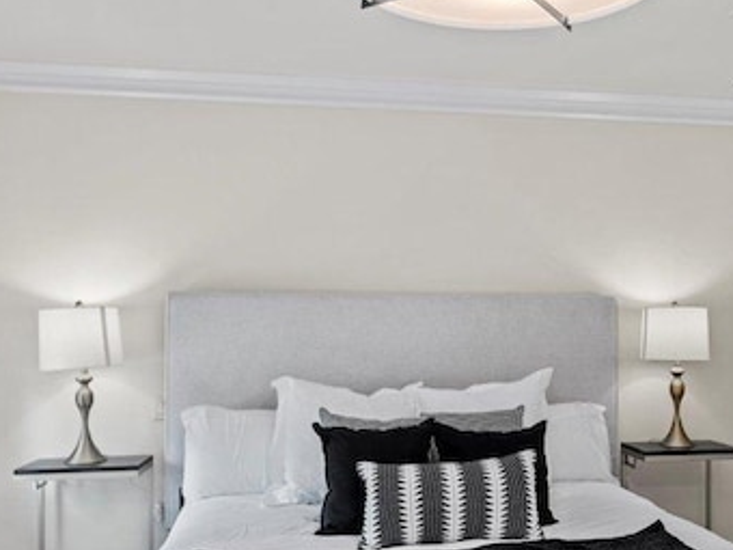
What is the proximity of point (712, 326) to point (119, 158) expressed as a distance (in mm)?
3194

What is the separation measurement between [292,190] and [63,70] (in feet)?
3.86

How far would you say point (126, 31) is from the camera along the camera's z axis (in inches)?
158

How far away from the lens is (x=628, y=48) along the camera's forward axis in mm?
3979

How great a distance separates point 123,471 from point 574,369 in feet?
7.28

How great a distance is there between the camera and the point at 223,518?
144 inches

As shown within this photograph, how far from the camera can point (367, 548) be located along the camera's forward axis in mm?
3202

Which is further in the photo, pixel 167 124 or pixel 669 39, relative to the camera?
pixel 167 124

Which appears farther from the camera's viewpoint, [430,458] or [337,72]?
[337,72]

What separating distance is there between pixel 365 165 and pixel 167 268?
1107 mm

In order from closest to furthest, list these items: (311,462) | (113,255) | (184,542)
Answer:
(184,542)
(311,462)
(113,255)

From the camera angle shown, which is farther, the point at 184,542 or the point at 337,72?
the point at 337,72

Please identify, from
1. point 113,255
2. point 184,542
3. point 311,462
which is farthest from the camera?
point 113,255

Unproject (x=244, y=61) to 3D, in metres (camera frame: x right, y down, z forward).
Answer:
(-0.54, -0.97, 4.36)

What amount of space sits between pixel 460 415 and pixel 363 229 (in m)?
1.21

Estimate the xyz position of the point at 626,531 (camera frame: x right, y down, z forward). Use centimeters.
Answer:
(97, 96, 328)

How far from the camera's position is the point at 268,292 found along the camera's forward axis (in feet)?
15.2

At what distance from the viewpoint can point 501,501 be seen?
10.7ft

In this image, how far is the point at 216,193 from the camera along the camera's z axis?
4701mm

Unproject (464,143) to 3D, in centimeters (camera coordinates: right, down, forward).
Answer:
(52, -68, 479)

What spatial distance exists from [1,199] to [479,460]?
2.67 m

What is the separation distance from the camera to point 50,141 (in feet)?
15.3

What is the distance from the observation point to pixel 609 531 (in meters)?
3.30
